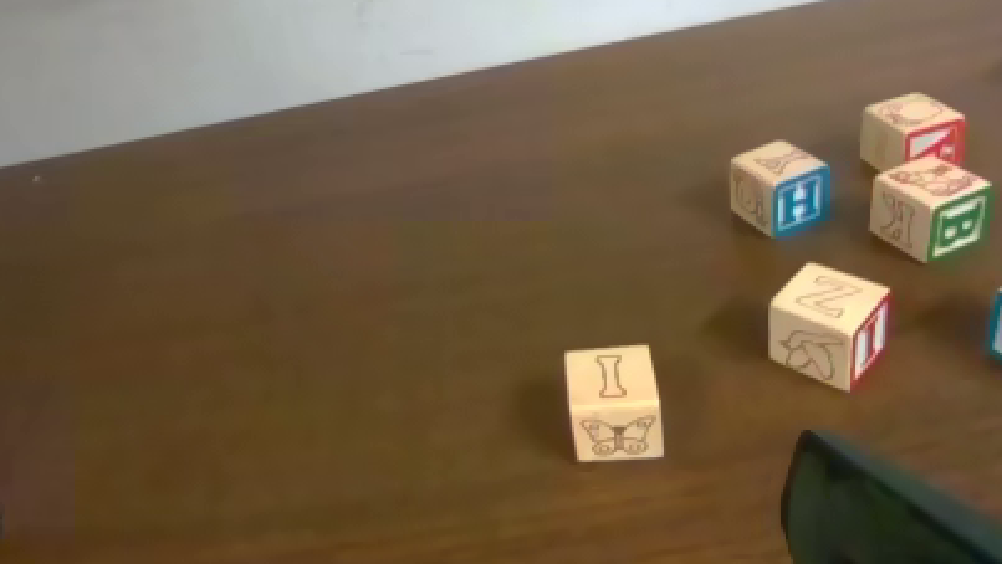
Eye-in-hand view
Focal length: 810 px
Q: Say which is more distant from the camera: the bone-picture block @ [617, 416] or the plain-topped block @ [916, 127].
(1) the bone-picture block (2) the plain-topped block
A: 2
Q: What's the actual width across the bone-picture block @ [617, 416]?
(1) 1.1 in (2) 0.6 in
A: 1
